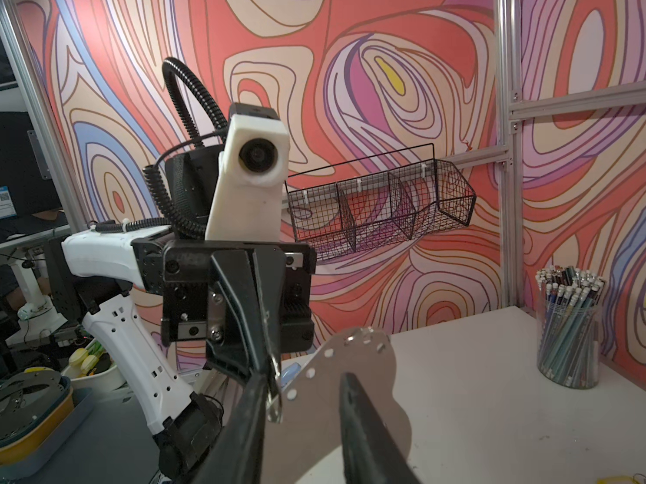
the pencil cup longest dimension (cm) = 14.6
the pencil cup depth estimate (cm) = 49.2
